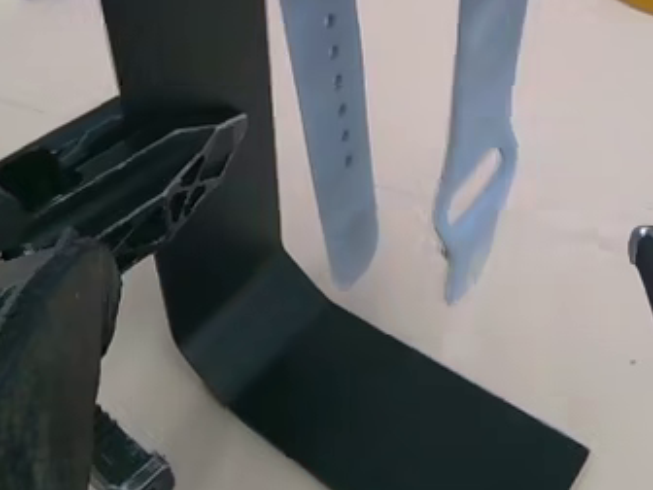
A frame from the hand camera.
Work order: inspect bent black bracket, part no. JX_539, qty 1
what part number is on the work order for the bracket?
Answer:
JX_539
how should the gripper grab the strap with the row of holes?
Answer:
Gently, pinching across its flat sides
quick q: the point at (247,104) under 10 cm from the cam? Write 1 for yes and 0 for no.
Answer:
0
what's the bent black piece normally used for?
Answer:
Probably holding or propping something up
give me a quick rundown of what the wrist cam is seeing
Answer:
A bent black strip or stand sits in the middle of a pale surface, with dark gripper parts coming in from the left. Two light blue bands hang down next to it, one with a row of small holes and the other with a long slot. Bits of other objects show at the right edge and top right corner.
